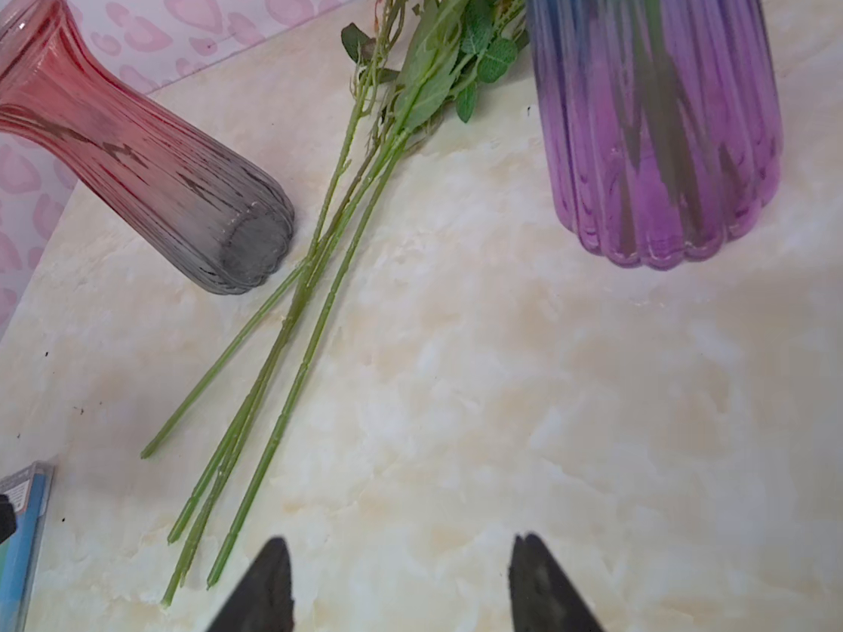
> Would a small move of the gripper to the camera's right take it farther from the red vase?
yes
> Would moving the gripper left in the camera's view bring it closer to the red vase?
yes
